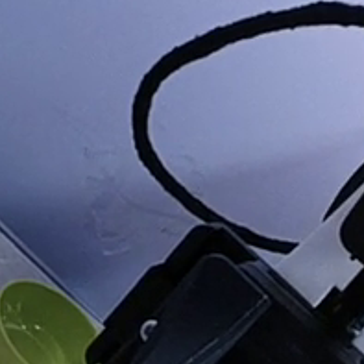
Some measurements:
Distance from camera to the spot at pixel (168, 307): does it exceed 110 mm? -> Yes.
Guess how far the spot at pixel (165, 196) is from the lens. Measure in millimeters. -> Around 726 mm.
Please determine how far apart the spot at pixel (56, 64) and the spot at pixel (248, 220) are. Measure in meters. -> Around 0.274 m.
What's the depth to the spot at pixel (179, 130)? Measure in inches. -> Around 27.6 in.
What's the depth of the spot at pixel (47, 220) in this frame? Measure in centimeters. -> Around 75.6 cm.
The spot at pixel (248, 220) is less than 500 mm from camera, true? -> No.
